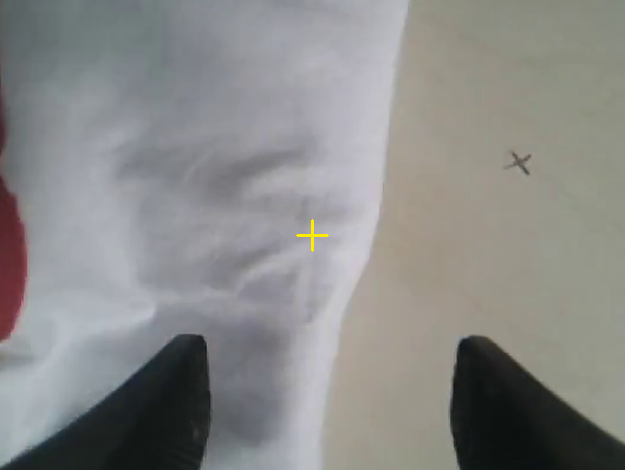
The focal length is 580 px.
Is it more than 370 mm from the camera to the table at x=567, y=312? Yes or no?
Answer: No
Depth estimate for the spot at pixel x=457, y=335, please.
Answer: 215 mm
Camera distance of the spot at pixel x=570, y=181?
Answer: 206 mm
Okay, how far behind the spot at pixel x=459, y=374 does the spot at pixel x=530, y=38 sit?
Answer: 90 mm
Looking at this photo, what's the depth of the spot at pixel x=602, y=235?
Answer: 208 mm
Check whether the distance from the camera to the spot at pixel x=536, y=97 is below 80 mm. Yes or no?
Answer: No
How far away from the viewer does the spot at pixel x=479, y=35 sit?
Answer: 201 mm
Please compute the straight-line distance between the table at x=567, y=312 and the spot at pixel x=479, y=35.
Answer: 104 mm
